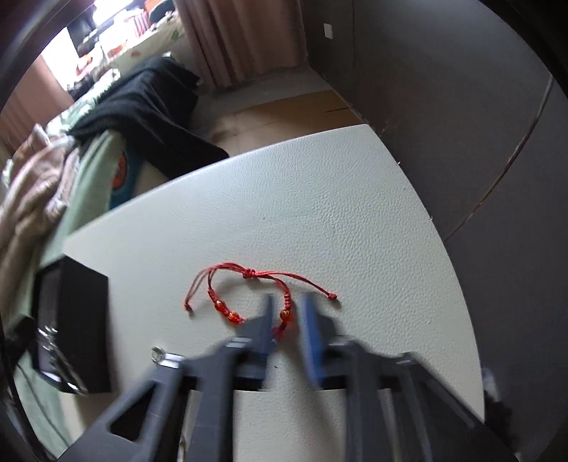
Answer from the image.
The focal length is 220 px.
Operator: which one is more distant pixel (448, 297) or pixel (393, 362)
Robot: pixel (448, 297)
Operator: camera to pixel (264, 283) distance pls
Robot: 13.5 cm
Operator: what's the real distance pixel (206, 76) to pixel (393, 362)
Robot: 151.4 cm
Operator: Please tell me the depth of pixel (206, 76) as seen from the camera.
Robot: 98.8 cm
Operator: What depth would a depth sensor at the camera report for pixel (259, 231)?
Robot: 15.0 cm
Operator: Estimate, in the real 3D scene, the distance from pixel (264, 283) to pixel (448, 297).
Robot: 11.8 cm
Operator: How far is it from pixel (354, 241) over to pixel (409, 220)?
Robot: 4.3 cm
